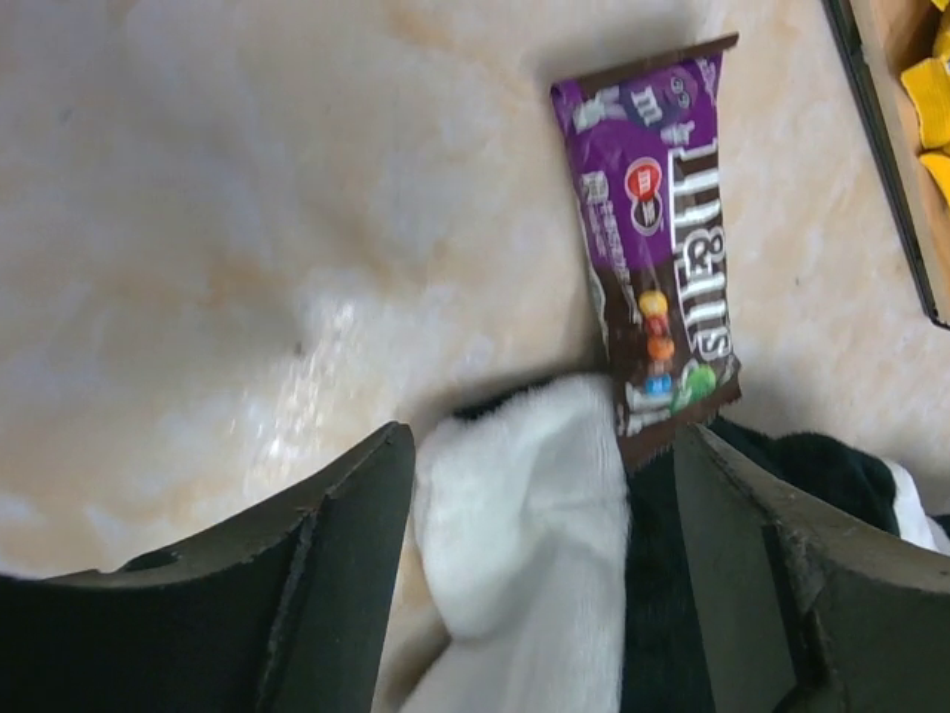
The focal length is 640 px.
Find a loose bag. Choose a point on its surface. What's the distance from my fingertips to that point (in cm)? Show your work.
Where the fingertips would meet: at (543, 441), depth ≈ 14.9 cm
Loose bag: at (653, 253), depth ≈ 19.0 cm
Ahead = object depth - fingertip depth = 19.0 - 14.9 = 4.1 cm
Right of the fingertips ≈ 3.3 cm
Down from the fingertips ≈ -5.0 cm
Straight-line distance = sqrt(ahead^2 + right^2 + down^2) = sqrt(4.1^2 + 3.3^2 + (-5.0)^2) = 7.3 cm
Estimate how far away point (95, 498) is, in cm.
14.6
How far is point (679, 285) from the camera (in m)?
0.200
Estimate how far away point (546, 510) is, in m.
0.213
